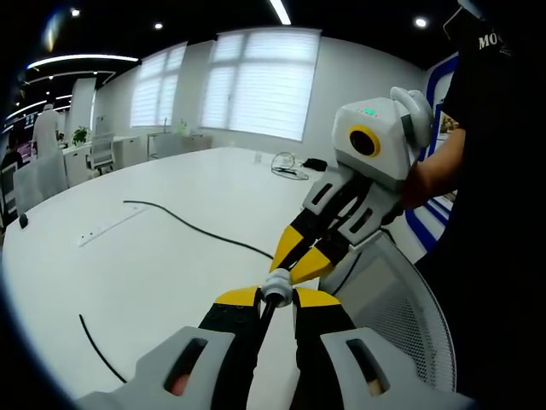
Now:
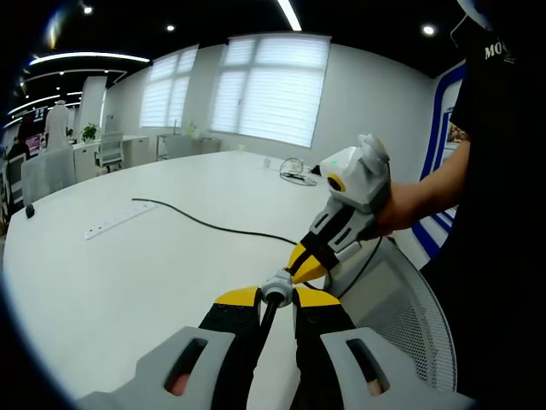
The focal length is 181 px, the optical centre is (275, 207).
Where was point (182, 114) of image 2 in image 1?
[172, 112]
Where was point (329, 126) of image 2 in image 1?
[320, 119]
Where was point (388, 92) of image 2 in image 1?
[380, 84]
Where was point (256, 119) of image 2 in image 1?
[246, 114]
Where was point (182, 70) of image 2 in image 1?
[171, 68]
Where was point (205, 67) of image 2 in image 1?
[194, 64]
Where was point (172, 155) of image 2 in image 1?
[163, 154]
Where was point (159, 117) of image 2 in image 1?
[149, 116]
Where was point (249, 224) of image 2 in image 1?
[241, 222]
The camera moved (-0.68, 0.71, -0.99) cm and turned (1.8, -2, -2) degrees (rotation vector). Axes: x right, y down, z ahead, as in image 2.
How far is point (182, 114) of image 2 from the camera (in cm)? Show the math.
Same point in image 1: (172, 112)
Lens distortion: too large to triangulate
Estimated depth ≈ 281.3 cm
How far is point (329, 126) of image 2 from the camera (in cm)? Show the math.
Same point in image 1: (320, 119)
Lens distortion: too large to triangulate
Estimated depth ≈ 208.7 cm
